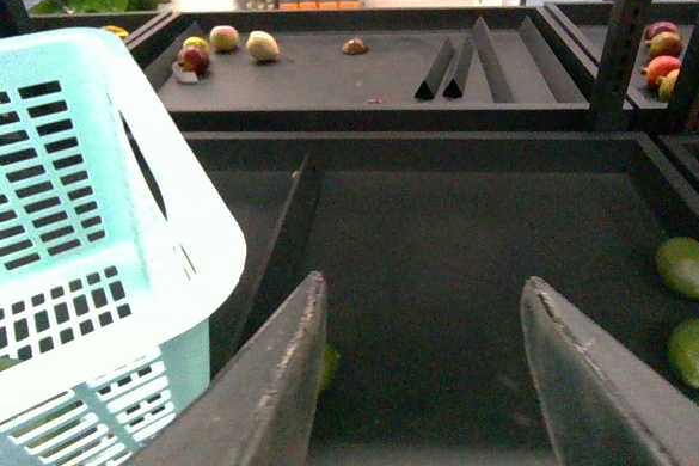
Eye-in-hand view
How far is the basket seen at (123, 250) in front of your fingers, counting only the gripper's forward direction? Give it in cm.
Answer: 25.8
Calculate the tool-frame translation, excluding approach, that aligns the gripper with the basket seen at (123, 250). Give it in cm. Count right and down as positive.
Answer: [-23.9, 19.1]
